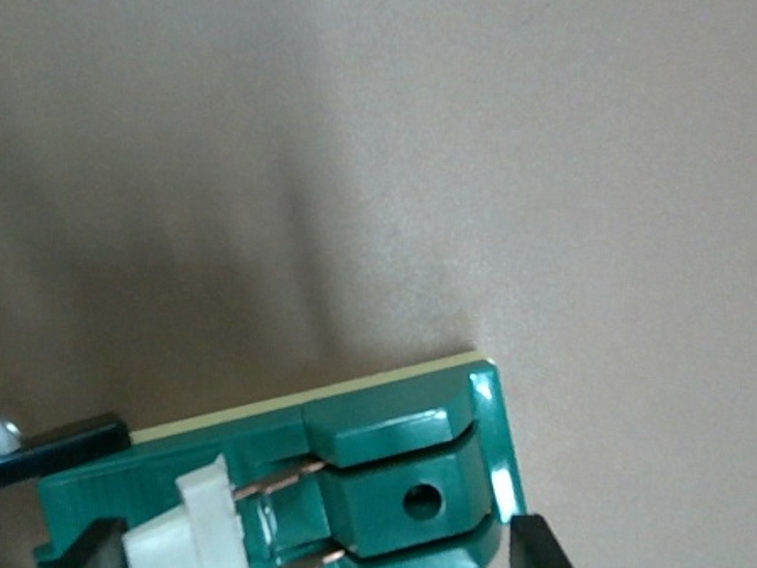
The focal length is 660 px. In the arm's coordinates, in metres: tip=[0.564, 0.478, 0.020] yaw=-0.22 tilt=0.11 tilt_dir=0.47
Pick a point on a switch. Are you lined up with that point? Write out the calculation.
Switch: at (399, 484)
Going straight down, the gripper lands at: (319, 539)
Gap right in the picture ≈ 0.018 m
Gap up in the picture ≈ 0.018 m
Picture right, in the arm's axes = (cos(yaw), sin(yaw)) = (cos(-0.22), sin(-0.22)) = (0.976, -0.218)
Picture up, in the arm's axes = (-sin(yaw), cos(yaw)) = (0.218, 0.976)
Move = gap right × picture right + gap up × picture up = 0.018 × (0.976, -0.218) + 0.018 × (0.218, 0.976) = (0.021, 0.014) m
New position = tip + move = (0.564, 0.478) + (0.021, 0.014) = (0.585, 0.492) m
Length of the move = √(0.021² + 0.014²) = 0.025 m
Lined up (within 0.02 m)? 0.025 ≥ 0.02, so no
